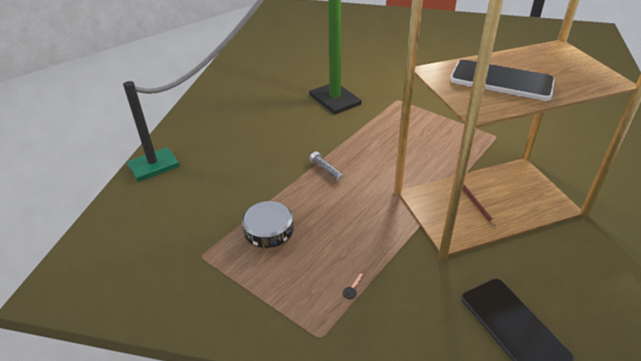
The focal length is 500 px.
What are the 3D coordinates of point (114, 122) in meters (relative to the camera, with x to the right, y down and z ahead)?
(-1.035, -0.290, 2.535)

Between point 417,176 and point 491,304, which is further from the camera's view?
point 417,176

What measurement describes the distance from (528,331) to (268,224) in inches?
16.71

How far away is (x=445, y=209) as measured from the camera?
2.893ft

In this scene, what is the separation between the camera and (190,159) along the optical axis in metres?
1.021

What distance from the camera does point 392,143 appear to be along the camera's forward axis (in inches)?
41.14

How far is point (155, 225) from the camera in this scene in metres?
0.878

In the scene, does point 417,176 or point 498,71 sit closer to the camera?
point 498,71

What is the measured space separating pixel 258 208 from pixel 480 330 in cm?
40.3

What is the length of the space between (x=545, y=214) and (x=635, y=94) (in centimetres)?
25.1

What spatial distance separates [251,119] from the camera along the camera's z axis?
1.127m

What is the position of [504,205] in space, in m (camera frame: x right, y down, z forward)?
(0.332, 0.046, 0.884)

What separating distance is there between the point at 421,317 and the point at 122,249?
1.632 feet

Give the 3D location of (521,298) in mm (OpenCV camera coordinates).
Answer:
(304, 178, 741)

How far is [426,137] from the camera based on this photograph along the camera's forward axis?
3.472 feet

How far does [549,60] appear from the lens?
30.28 inches

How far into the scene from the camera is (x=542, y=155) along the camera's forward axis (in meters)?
1.004

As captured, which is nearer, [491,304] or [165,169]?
[491,304]

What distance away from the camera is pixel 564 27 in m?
0.806

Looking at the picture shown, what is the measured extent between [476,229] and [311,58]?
716 millimetres

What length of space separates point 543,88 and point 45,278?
80.5 cm
